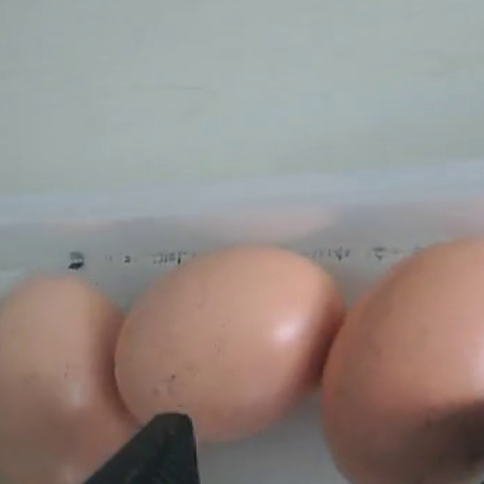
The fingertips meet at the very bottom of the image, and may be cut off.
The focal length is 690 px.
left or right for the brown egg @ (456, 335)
right
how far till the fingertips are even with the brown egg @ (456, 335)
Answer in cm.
1.0 cm
